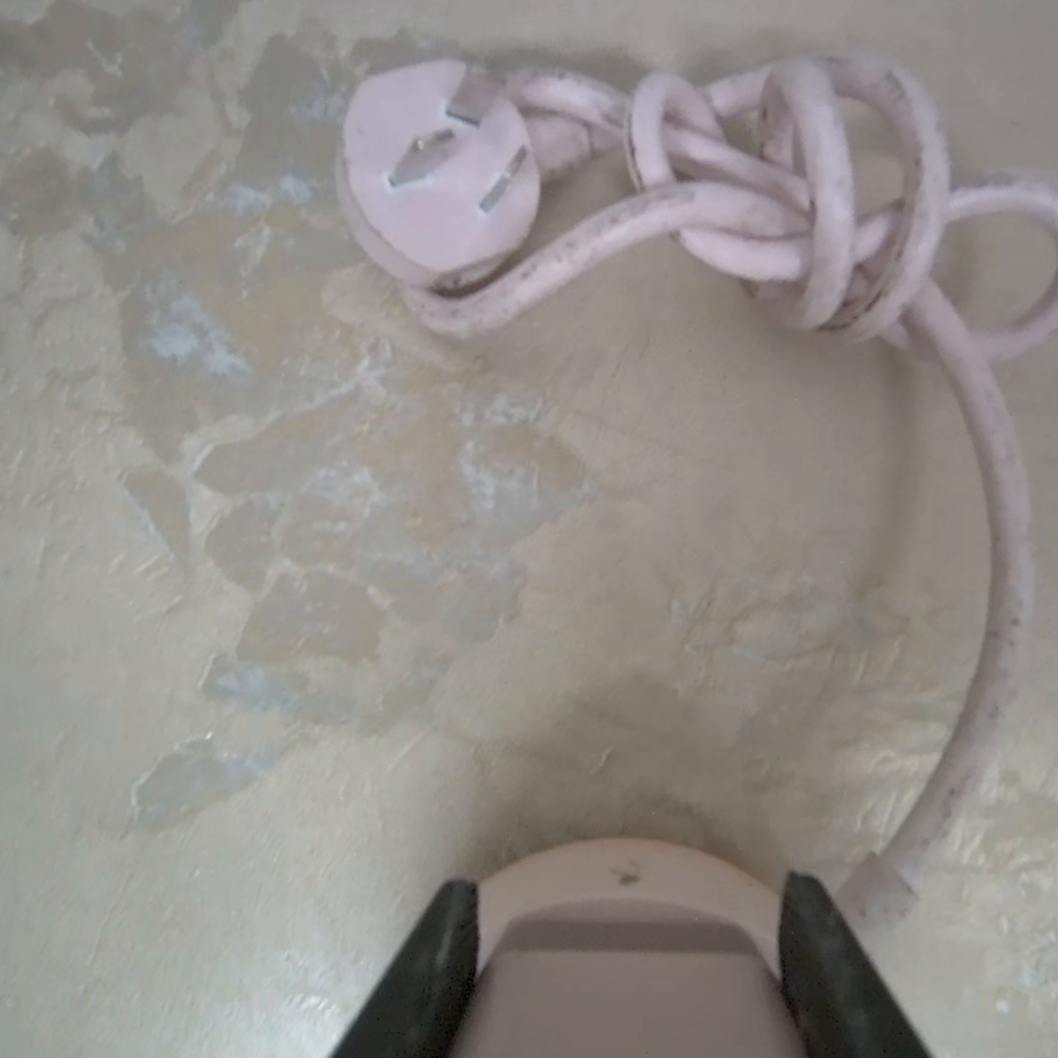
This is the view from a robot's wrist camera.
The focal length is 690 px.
<question>Say the depth of the plug. Answer in mm.</question>
<answer>124</answer>
<question>Measured side to side, is the plug larger than 20 millimeters?</question>
<answer>Yes.</answer>
